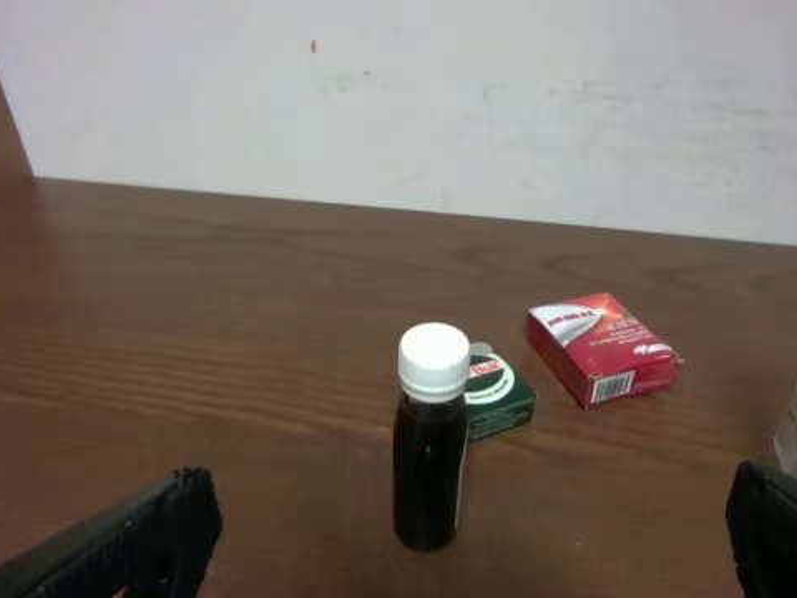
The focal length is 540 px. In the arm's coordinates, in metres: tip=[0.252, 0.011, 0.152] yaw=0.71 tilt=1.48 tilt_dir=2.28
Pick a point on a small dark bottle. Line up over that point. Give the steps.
Small dark bottle: at (432, 439)
Going straight down, the gripper lands: below the image
Offset right in the image ≈ -0.004 m
Offset up in the image ≈ 0.095 m
Image right, in the arm's axes = (cos(yaw), sin(yaw)) = (cos(0.71), sin(0.71)) = (0.758, 0.652)
Image up, in the arm's axes = (-sin(yaw), cos(yaw)) = (-0.652, 0.758)
Move = offset right · image right + offset up · image up = -0.004 · (0.758, 0.652) + 0.095 · (-0.652, 0.758) = (-0.065, 0.069) m
Target = tip + move = (0.252, 0.011) + (-0.065, 0.069) = (0.187, 0.080) m
Length of the move = √((-0.065)² + 0.069²) = 0.095 m
Already lined up (within 0.02 m)? 0.095 ≥ 0.02, so no
